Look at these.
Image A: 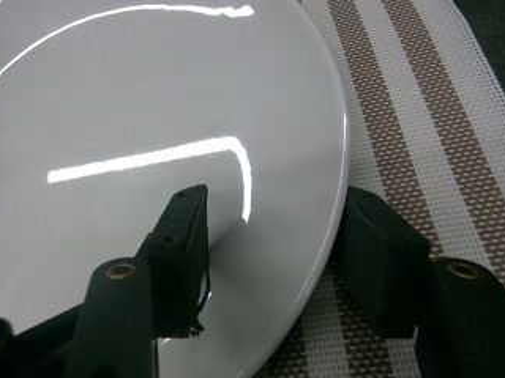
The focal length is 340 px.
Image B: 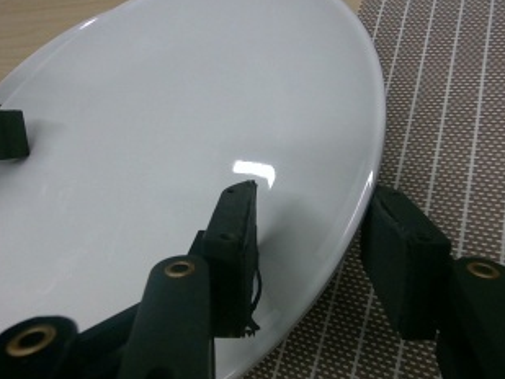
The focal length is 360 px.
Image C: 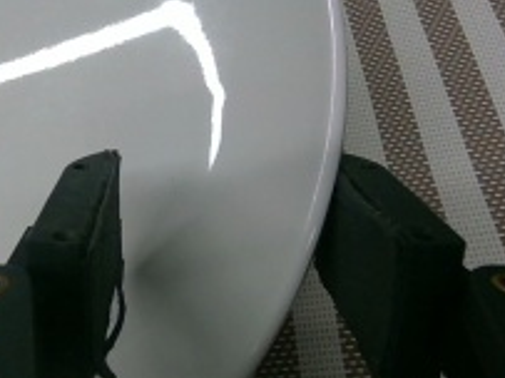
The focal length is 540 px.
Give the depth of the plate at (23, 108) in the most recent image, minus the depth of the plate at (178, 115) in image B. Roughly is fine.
-3 centimetres
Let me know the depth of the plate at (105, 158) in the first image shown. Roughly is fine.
13 centimetres
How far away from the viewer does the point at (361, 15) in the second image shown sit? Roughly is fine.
19 centimetres
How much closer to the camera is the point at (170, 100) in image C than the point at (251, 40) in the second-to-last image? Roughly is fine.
5 centimetres
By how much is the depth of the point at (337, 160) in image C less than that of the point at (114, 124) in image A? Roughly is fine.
5 centimetres
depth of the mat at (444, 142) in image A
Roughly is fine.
12 centimetres
